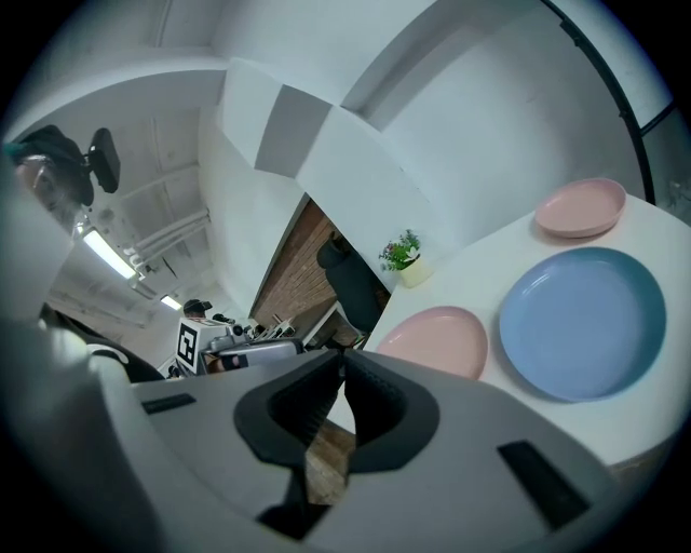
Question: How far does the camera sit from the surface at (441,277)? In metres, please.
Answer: 0.497 m

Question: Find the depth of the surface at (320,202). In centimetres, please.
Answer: 77.2 cm

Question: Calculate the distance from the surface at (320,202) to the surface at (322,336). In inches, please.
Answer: 38.4 in

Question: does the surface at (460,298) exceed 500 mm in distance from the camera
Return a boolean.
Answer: false

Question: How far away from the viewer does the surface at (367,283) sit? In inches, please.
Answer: 33.4 in

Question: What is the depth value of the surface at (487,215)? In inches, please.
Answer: 21.4 in

